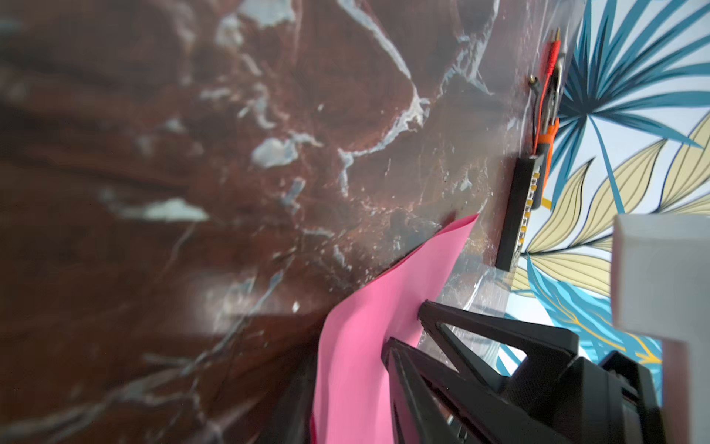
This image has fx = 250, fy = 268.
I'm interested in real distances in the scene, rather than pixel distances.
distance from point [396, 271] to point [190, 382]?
93 mm
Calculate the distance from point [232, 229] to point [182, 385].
38 mm
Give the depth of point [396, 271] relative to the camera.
130 mm
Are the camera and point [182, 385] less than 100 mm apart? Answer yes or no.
yes
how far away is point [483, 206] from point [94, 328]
255 mm
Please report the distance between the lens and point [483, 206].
234 mm
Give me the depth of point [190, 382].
63 mm
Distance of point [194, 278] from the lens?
59 mm
